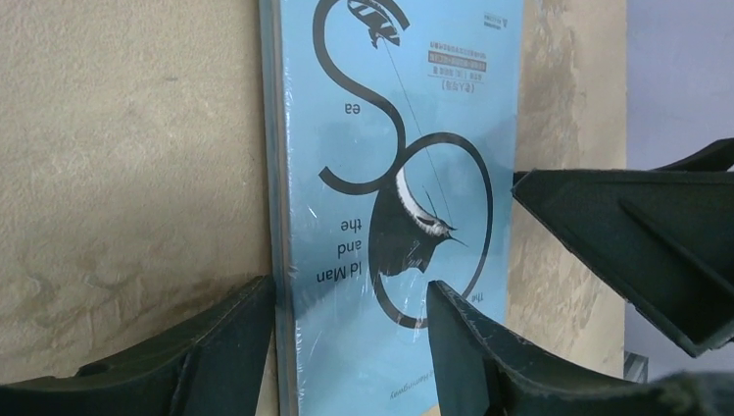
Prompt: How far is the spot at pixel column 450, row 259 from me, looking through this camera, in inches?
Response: ~8.1 in

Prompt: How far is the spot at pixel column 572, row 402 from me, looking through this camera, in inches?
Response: ~1.7 in

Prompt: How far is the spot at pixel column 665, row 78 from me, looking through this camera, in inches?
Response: ~15.4 in

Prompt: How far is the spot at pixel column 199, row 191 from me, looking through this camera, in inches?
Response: ~5.2 in

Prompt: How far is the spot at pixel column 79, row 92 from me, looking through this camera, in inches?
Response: ~4.3 in

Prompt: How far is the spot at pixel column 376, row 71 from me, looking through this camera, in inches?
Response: ~6.3 in

